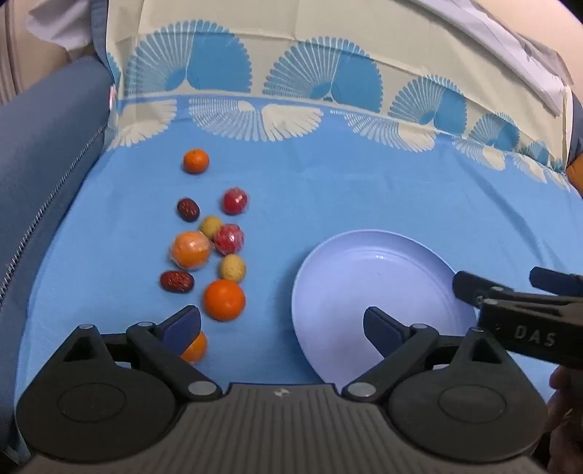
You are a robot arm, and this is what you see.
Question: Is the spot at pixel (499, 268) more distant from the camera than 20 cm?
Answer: yep

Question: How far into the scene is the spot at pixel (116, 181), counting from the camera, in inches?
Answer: Around 13.4 in.

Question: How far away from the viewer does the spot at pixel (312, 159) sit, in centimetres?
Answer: 42.2 cm, roughly.

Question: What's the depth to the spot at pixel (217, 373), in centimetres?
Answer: 20.2 cm from the camera.

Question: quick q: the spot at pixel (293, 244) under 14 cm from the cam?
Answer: nope

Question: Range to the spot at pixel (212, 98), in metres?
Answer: Around 0.490 m.

